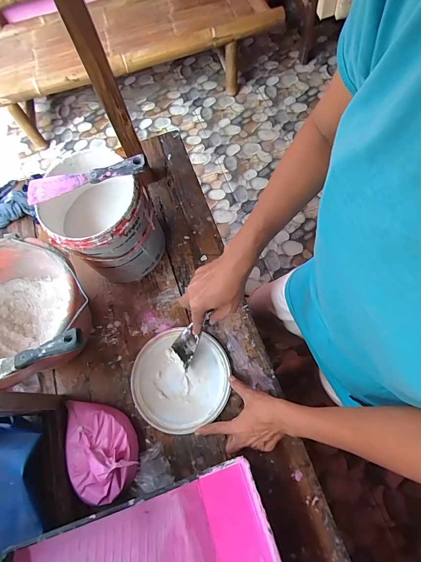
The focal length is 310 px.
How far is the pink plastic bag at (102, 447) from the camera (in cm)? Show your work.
Opposite edges: (99, 403), (99, 506)
Real size: about 17.0 cm
Size in the image = 506 - 403 = 103 px
Depth = focal length * real size / size in the image = 310 * 17.0 / 103 = 51.2 cm
